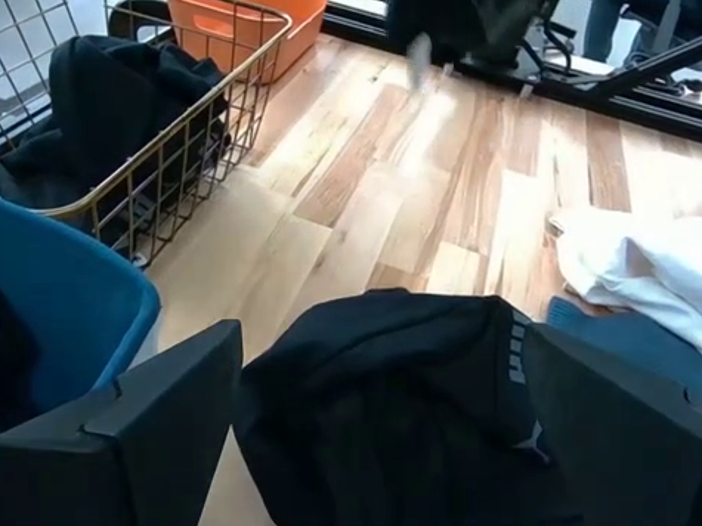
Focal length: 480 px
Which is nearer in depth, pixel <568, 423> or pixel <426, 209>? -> pixel <568, 423>
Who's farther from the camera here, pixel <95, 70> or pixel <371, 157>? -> pixel <371, 157>
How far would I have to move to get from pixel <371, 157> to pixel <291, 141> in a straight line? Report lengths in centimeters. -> about 8.4 cm
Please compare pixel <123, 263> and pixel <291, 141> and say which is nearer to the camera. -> pixel <123, 263>
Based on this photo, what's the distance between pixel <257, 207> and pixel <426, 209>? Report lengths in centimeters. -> about 15.6 cm
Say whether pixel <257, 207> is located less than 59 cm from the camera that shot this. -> yep
